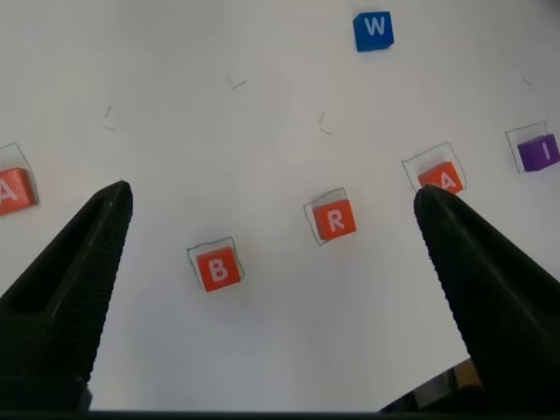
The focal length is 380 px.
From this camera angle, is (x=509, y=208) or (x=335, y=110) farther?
(x=509, y=208)

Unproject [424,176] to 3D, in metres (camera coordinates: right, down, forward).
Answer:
(0.134, -0.031, 0.368)

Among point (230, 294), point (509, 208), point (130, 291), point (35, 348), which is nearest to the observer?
point (35, 348)

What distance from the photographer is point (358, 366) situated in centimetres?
35.5

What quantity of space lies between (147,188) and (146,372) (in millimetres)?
152

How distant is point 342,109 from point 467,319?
0.914 feet

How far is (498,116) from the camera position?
402 millimetres

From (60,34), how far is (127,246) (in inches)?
7.01

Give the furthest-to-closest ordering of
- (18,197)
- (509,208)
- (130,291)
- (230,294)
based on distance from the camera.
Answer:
1. (509,208)
2. (230,294)
3. (130,291)
4. (18,197)

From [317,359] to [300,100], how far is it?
233 mm

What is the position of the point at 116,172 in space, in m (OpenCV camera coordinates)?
(-0.133, -0.031, 0.293)

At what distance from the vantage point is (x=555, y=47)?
1.392ft

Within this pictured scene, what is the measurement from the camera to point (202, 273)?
0.298m

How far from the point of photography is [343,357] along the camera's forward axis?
1.150 ft

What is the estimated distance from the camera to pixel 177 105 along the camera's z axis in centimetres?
30.8

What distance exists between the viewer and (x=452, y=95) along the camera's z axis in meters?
0.386

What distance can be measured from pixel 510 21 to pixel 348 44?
0.185m

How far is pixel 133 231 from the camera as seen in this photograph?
297 millimetres

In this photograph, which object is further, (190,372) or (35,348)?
(190,372)

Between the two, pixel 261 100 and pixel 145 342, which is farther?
pixel 261 100

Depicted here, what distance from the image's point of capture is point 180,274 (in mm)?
308

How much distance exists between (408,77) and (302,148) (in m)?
0.129

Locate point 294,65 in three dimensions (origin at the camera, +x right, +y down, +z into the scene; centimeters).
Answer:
(1.2, -12.9, 33.8)
